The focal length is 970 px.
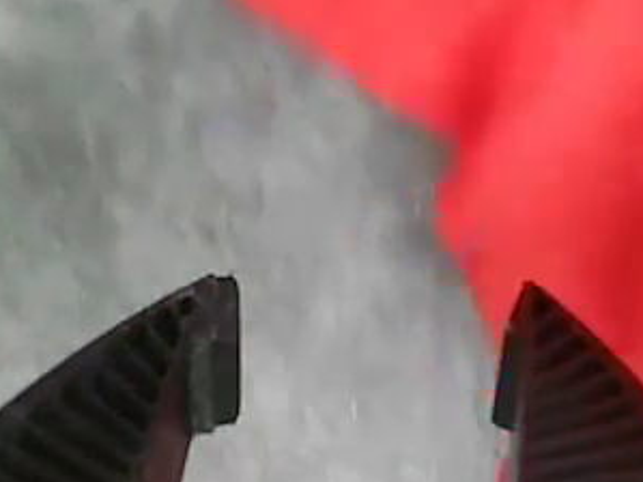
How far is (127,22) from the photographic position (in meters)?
0.17

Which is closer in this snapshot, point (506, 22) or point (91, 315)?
point (506, 22)

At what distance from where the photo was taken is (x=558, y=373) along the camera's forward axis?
0.374ft

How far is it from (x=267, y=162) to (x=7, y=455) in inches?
3.61

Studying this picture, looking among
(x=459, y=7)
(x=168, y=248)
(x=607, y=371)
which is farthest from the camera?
(x=168, y=248)

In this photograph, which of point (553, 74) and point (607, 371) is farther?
point (553, 74)

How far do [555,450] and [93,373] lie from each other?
5.2 cm

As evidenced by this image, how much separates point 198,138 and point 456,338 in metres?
0.07

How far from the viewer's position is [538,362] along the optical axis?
11.6 cm

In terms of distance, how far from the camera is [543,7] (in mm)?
164

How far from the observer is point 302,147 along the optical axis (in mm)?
179

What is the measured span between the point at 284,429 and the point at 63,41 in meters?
0.09

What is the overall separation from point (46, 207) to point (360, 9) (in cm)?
7.1

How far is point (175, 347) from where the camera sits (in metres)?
0.12

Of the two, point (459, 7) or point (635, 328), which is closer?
point (459, 7)

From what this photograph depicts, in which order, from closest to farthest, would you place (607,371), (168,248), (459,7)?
1. (607,371)
2. (459,7)
3. (168,248)

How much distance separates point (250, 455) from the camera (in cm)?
21.4

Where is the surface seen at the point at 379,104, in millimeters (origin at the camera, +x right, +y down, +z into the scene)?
(11, -25, 175)

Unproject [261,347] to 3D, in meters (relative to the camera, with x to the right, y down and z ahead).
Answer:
(-0.012, 0.022, 0.201)

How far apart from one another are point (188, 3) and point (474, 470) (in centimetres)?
11.8

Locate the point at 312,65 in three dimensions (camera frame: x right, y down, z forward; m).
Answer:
(-0.002, -0.031, 0.171)

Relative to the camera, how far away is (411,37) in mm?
167

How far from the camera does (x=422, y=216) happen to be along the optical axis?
7.33 inches
